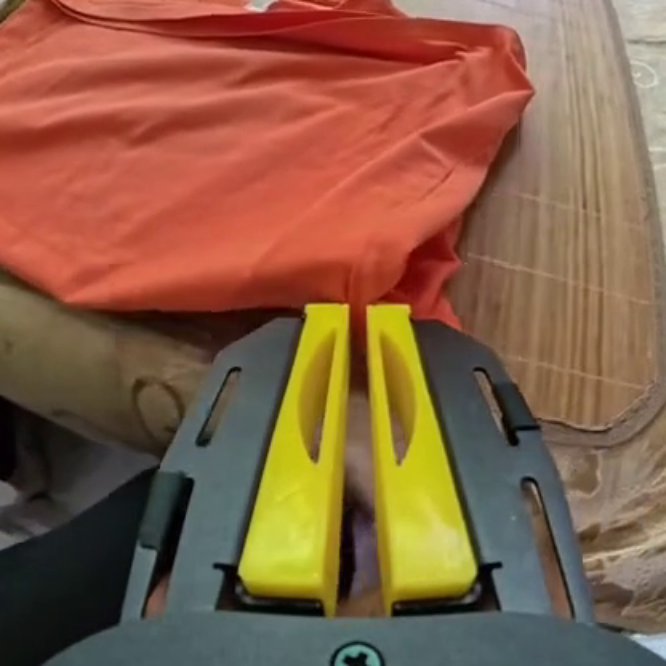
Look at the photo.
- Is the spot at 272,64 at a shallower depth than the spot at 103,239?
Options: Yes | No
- No
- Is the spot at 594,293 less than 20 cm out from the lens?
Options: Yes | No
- No
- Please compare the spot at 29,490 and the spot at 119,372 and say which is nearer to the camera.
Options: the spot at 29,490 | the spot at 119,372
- the spot at 119,372
